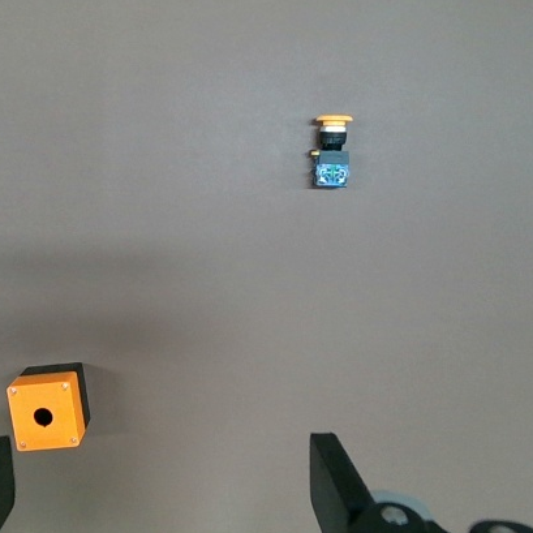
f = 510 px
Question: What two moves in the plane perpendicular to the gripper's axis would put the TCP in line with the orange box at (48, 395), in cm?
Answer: left: 14.8 cm; down: 13.6 cm

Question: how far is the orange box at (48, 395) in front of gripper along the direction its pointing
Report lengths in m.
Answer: approximately 0.384 m

